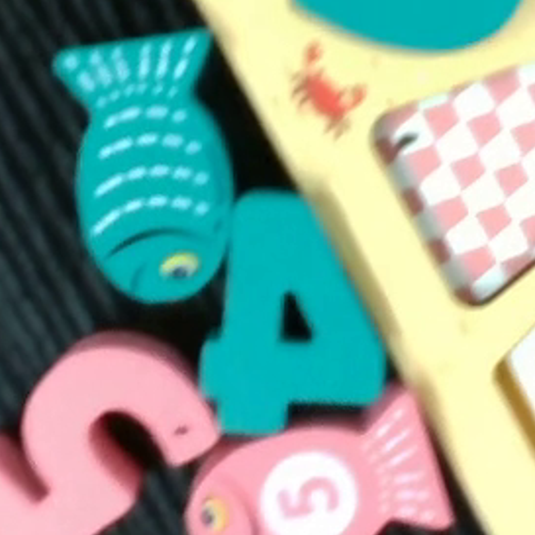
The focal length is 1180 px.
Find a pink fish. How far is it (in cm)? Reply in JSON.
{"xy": [289, 504], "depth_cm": 19.4}
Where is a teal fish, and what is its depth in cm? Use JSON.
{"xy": [153, 185], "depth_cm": 18.2}
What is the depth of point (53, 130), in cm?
19.4
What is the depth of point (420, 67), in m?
0.194
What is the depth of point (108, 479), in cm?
19.0
